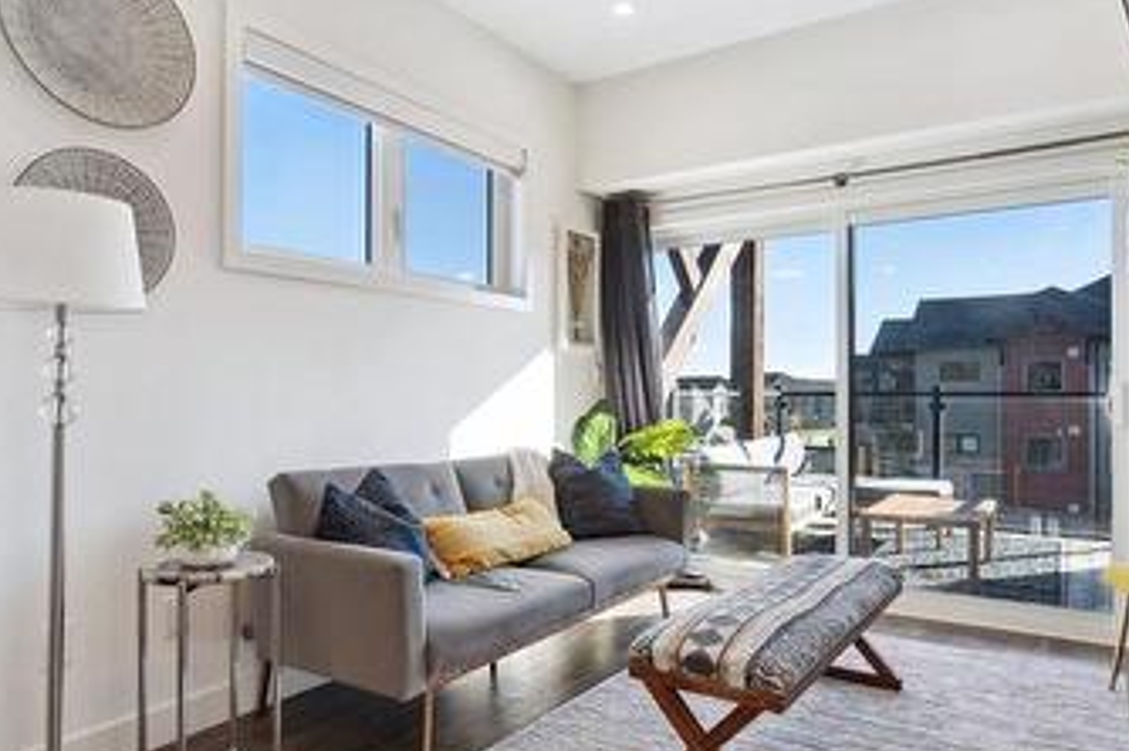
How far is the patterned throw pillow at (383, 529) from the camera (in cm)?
244.7
